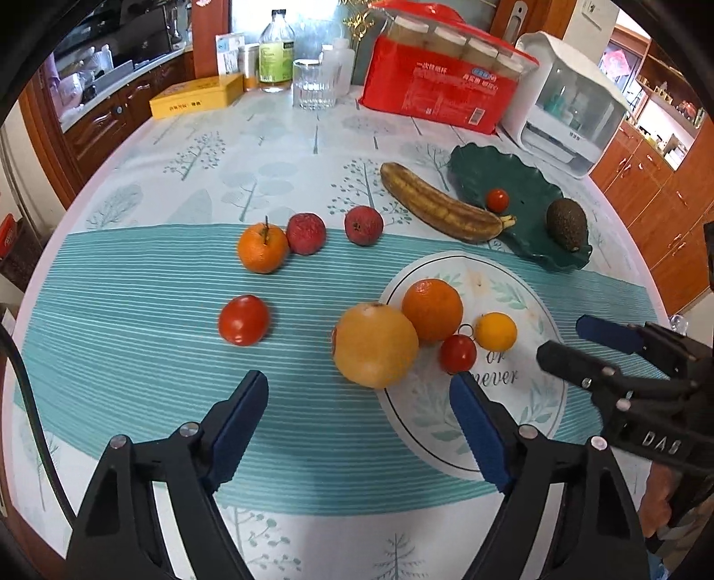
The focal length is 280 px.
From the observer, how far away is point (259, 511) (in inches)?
5.05

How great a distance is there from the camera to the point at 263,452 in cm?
14.9

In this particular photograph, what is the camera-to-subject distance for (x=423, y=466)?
157 mm

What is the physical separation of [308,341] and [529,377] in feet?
0.620

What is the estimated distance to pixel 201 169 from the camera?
26.9 centimetres

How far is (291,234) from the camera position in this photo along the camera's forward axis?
207 millimetres

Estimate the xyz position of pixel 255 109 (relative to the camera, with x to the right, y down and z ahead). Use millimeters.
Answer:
(-174, -336, 368)

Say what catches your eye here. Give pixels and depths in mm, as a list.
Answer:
- big yellow-orange fruit (375, 345): 147 mm
- table (134, 312): 176 mm

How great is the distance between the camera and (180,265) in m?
0.204

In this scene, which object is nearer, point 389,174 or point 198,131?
point 389,174

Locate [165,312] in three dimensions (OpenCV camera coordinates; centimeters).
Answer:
(-15.2, 0.8, 18.2)

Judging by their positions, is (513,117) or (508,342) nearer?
(508,342)

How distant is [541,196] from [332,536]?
1.612 feet

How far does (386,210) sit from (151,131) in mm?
464

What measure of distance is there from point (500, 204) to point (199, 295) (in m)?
0.327

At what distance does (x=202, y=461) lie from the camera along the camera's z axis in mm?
60

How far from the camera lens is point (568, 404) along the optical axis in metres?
0.190

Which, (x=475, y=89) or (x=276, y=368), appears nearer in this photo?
(x=276, y=368)
